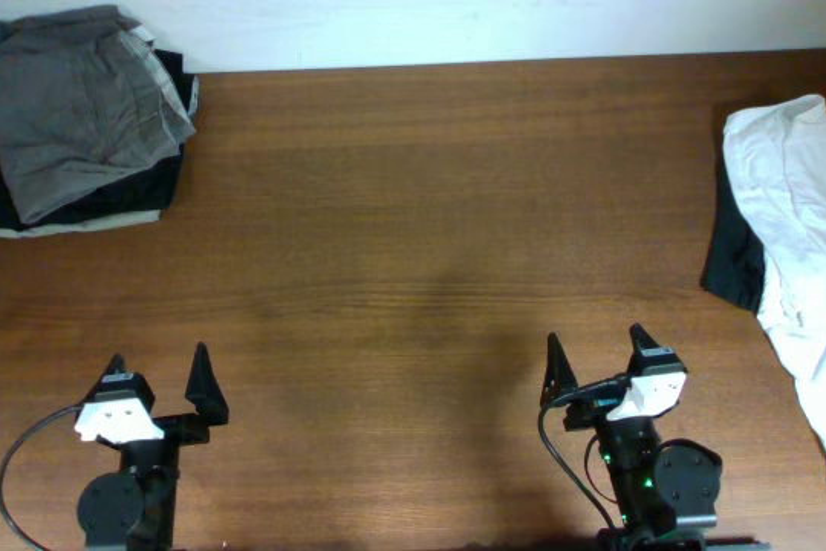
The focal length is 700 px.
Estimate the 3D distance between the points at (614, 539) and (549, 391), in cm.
15.6
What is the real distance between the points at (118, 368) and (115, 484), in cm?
19.3
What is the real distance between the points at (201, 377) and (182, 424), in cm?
5.2
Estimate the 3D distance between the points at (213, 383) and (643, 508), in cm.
44.8
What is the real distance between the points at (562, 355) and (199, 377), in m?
0.377
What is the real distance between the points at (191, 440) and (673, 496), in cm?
46.3
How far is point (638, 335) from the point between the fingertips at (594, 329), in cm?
4.8
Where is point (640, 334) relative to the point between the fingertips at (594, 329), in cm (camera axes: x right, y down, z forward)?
4.8, 0.5, -0.7
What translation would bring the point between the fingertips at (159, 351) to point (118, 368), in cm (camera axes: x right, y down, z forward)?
-4.6, 1.9, 0.1
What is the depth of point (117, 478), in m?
0.603
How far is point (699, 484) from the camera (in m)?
0.597
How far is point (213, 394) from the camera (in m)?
0.748
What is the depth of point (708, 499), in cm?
59.1
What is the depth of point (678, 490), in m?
0.595
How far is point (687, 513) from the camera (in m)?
0.586
